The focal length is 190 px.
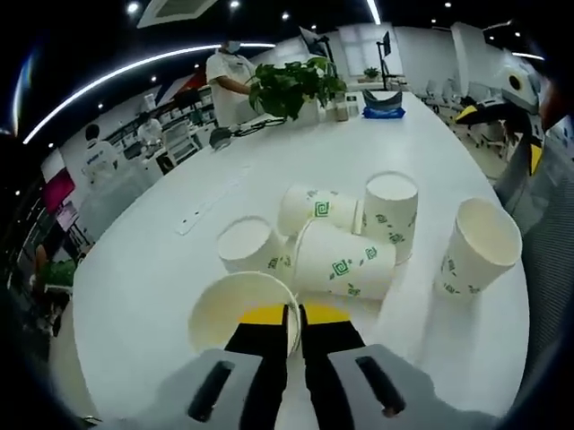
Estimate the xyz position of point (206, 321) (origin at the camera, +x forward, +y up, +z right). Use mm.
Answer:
(114, -79, -63)

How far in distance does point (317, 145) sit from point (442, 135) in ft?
1.352

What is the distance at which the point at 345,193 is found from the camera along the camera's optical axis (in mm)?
311

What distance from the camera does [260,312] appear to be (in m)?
0.094

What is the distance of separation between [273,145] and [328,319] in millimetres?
607

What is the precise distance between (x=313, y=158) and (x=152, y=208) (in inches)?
21.44

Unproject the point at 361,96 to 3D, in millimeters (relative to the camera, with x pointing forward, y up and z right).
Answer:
(1220, 940, 557)

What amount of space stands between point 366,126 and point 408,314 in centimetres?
60.7

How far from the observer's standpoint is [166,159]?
224.2 cm

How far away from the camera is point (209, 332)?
110mm

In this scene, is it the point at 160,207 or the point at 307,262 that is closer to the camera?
the point at 307,262

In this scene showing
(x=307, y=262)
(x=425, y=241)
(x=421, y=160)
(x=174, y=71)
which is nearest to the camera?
(x=307, y=262)

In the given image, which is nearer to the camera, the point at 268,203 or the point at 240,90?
the point at 268,203

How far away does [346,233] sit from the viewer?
0.161m

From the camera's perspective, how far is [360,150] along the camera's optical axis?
43.0cm

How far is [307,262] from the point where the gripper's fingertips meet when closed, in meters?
0.033

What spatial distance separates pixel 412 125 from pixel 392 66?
201.89 inches

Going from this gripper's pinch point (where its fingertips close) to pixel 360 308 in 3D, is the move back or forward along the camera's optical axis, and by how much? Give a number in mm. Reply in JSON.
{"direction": "forward", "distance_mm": 38}

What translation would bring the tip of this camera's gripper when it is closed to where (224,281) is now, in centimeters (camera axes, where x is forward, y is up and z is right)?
(0.8, -0.1, -4.9)

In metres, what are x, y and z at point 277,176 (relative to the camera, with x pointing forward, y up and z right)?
(0.420, 0.085, -0.032)

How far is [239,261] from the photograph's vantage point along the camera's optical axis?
5.50 inches

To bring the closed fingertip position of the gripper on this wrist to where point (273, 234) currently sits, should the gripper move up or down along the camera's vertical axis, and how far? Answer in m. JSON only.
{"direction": "up", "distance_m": 0.034}

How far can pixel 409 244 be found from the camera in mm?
174

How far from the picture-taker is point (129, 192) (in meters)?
0.655

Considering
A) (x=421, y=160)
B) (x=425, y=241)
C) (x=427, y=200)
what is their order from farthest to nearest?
(x=421, y=160)
(x=427, y=200)
(x=425, y=241)

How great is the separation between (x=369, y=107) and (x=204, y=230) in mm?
733

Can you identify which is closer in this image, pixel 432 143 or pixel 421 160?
pixel 421 160
